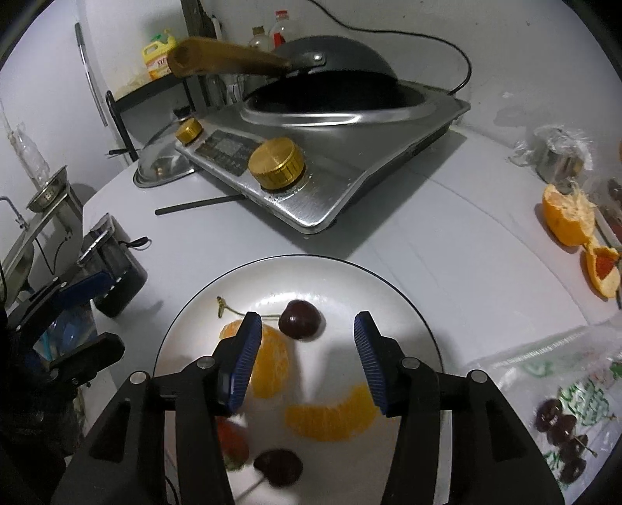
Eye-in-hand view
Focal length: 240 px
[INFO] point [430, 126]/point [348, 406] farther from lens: Point [430, 126].
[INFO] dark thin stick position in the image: [198, 204]
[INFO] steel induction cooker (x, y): [350, 171]
